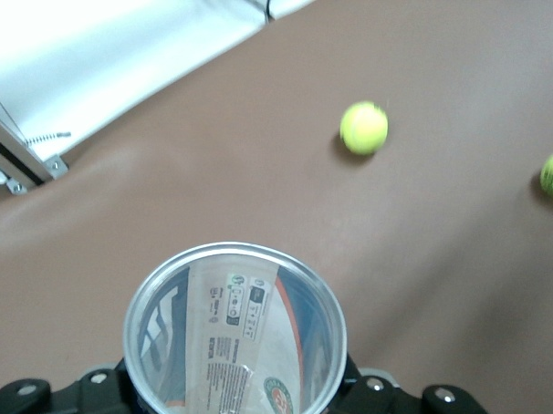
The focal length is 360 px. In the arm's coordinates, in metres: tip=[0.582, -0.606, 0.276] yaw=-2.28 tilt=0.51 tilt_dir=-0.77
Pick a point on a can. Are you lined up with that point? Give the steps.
Can: pixel (235, 328)
Going straight down, the gripper lands at: (242, 357)
Gap right in the image ≈ -0.003 m
Gap up in the image ≈ 0.013 m
Image right, in the arm's axes = (cos(yaw), sin(yaw)) = (cos(-2.28), sin(-2.28)) = (-0.651, -0.759)
Image up, in the arm's axes = (-sin(yaw), cos(yaw)) = (0.759, -0.651)
Move = gap right × image right + gap up × image up = -0.003 × (-0.651, -0.759) + 0.013 × (0.759, -0.651) = (0.012, -0.006) m
New position = tip + move = (0.582, -0.606) + (0.012, -0.006) = (0.594, -0.612) m
Distance to move = √(0.012² + (-0.006)²) = 0.013 m
Lined up (within 0.02 m)? 0.013 < 0.02, so yes
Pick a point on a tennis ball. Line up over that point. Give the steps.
Tennis ball: pixel (363, 125)
Going straight down, the gripper lands at: (242, 357)
Gap right in the image ≈ 0.160 m
Gap up in the image ≈ 0.313 m
Image right, in the arm's axes = (cos(yaw), sin(yaw)) = (cos(-2.28), sin(-2.28)) = (-0.651, -0.759)
Image up, in the arm's axes = (-sin(yaw), cos(yaw)) = (0.759, -0.651)
Move = gap right × image right + gap up × image up = 0.160 × (-0.651, -0.759) + 0.313 × (0.759, -0.651) = (0.133, -0.325) m
New position = tip + move = (0.582, -0.606) + (0.133, -0.325) = (0.715, -0.931) m
Distance to move = √(0.133² + (-0.325)²) = 0.351 m
Lined up before the move (within 0.02 m)? 0.351 ≥ 0.02, so no
